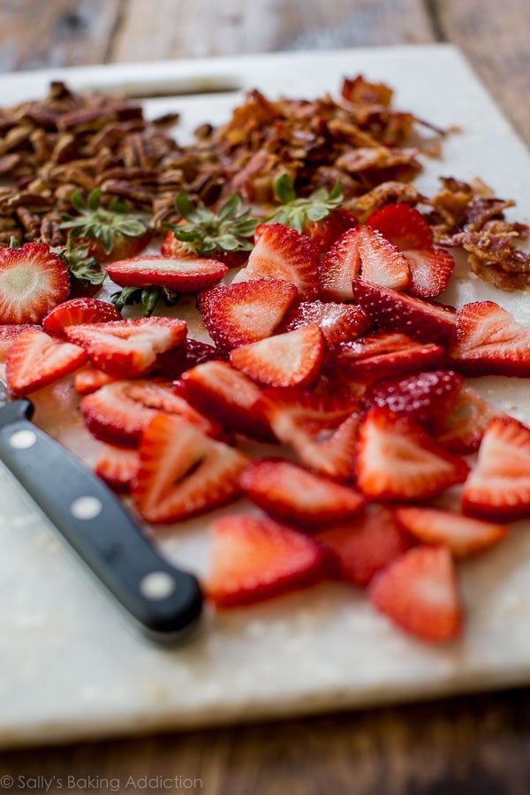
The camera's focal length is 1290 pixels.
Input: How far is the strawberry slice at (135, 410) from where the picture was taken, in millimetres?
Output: approximately 357 mm
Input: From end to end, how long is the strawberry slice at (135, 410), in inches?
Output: approximately 1.4 in
